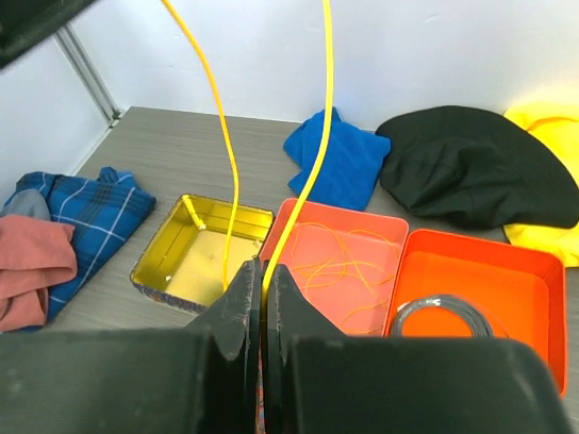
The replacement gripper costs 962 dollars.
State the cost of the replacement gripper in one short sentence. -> The replacement gripper costs 962 dollars.
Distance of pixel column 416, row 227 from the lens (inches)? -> 24.6 in
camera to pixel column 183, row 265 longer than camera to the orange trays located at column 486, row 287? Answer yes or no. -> yes
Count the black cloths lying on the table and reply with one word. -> One
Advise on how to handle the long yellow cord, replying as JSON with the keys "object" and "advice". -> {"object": "yellow cord", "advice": "Grip it firmly but gently, and lift it slowly so the loose ends don't snag or tangle."}
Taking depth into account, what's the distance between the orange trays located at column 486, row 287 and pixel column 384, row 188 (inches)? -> 7.7 in
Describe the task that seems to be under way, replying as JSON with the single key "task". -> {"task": "sorting cords into coloured bins"}
